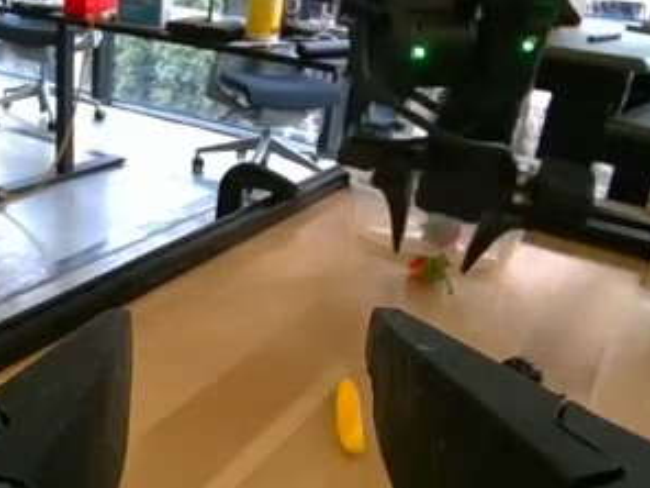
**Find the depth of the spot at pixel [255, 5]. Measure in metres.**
2.30 m.

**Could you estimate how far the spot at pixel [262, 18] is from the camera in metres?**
2.32 m.

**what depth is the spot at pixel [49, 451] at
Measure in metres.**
0.06 m.

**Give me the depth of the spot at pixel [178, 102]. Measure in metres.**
4.01 m.

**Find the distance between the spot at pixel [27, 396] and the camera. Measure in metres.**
0.07 m.

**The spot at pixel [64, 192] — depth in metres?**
2.95 m.

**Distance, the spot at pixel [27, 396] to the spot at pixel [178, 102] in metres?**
4.11 m.

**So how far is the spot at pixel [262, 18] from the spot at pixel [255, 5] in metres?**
0.05 m.

